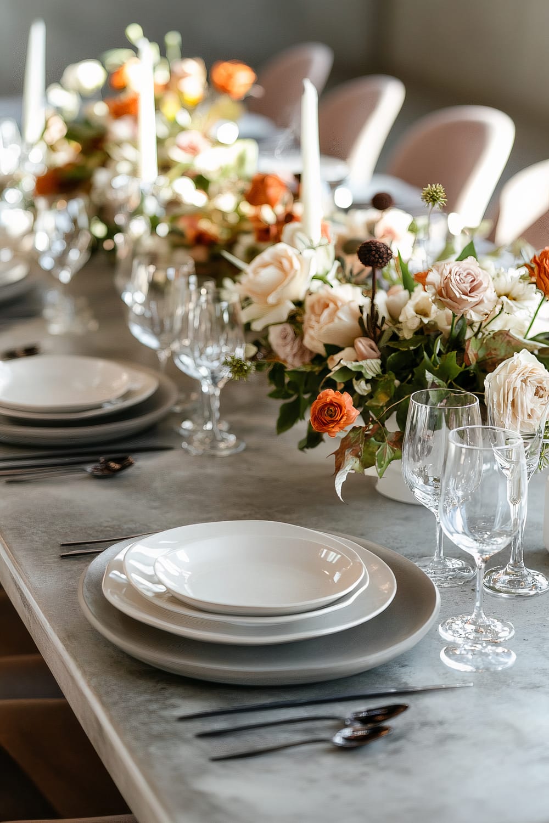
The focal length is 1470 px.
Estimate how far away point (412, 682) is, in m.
1.25
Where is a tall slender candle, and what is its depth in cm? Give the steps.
Pixel: (310, 164)
Endpoints: (308, 80), (313, 243)
Size in the image = √((313 - 308)² + (243 - 80)²) = 163 px
True size ≈ 19.3 cm
Depth = focal length × true size / size in the image = 1470 × 19.3 / 163 = 174.1 cm
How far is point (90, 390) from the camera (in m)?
1.92
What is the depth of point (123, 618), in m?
1.30
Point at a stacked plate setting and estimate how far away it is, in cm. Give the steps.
Pixel: (258, 602)
Endpoints: (78, 594), (436, 609)
Size in the image = √((436 - 78)² + (609 - 594)²) = 358 px
True size ≈ 31.5 cm
Depth = focal length × true size / size in the image = 1470 × 31.5 / 358 = 129.3 cm
